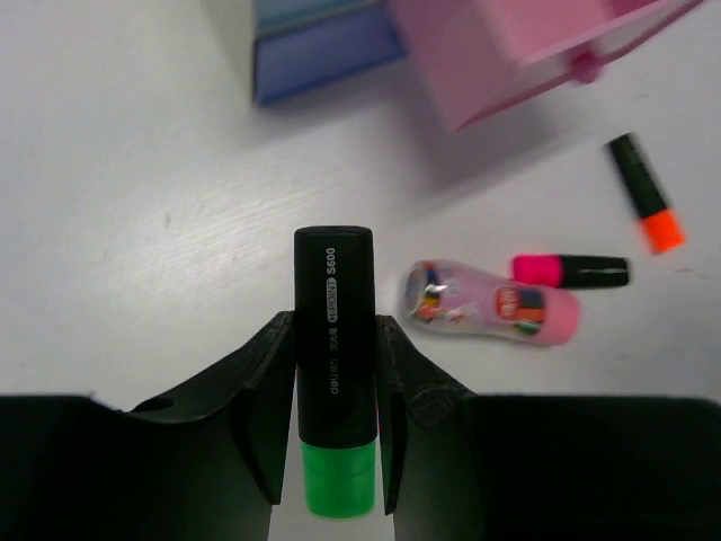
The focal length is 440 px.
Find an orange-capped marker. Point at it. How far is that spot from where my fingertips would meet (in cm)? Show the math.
Where the fingertips would meet: pixel (336, 324), depth ≈ 14.9 cm
Orange-capped marker: pixel (657, 216), depth ≈ 37.2 cm
Ahead = object depth − fingertip depth = 37.2 − 14.9 = 22.3 cm
Right of the fingertips ≈ 26.5 cm
Down from the fingertips ≈ -6.6 cm
Straight-line distance = √(ahead² + right² + down²) = √(22.3² + 26.5² + (-6.6)²) = 35.3 cm
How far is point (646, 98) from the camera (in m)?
0.399
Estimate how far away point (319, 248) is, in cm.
13.5
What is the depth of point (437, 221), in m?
0.341
